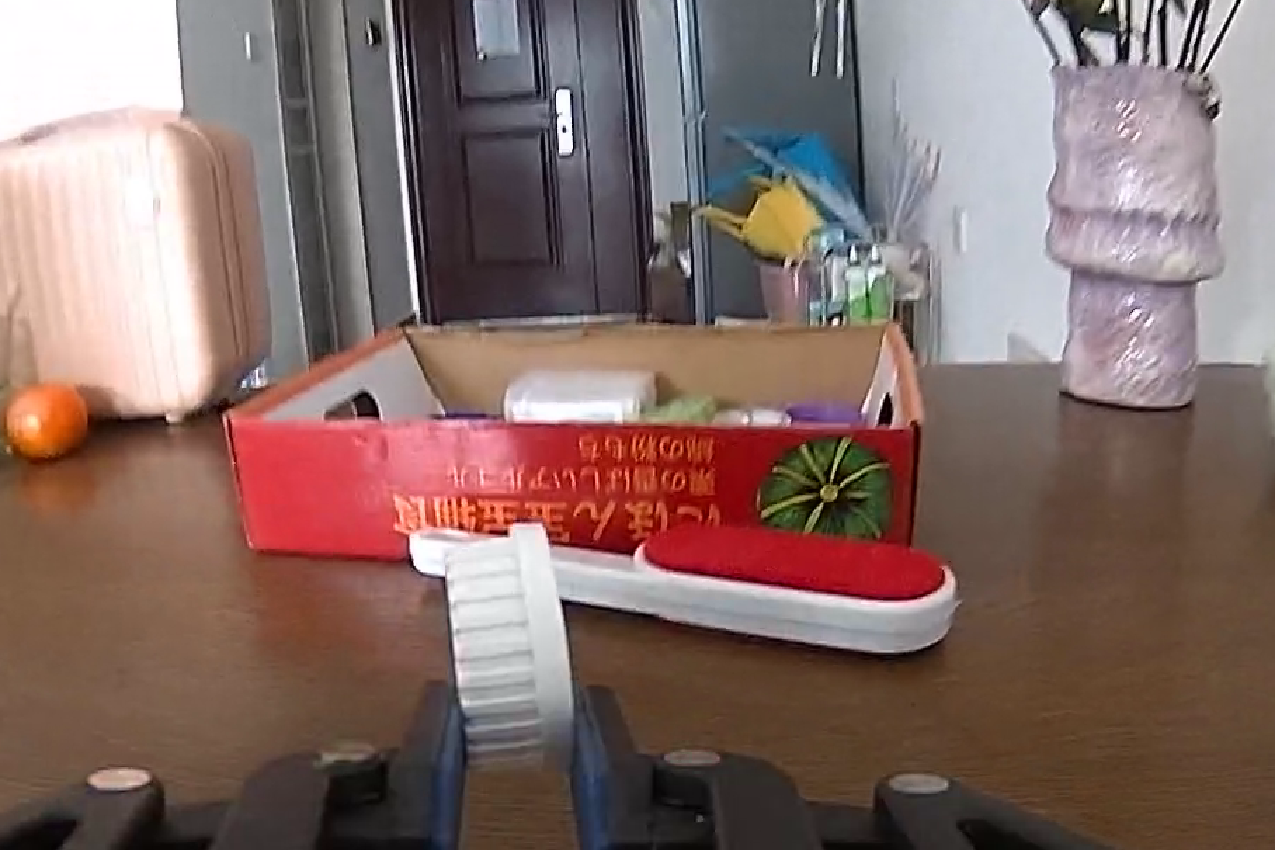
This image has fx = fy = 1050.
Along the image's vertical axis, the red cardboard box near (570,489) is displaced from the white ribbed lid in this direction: up.
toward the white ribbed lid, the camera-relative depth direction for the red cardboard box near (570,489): closer
